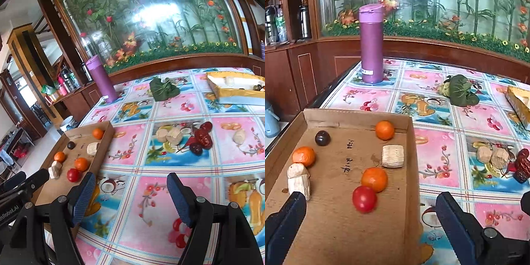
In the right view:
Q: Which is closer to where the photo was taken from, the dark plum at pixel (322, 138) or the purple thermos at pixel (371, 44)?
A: It looks like the dark plum is nearer.
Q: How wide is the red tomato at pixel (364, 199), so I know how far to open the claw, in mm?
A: That'd be about 29 mm.
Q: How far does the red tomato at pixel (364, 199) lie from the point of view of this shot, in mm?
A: About 207 mm.
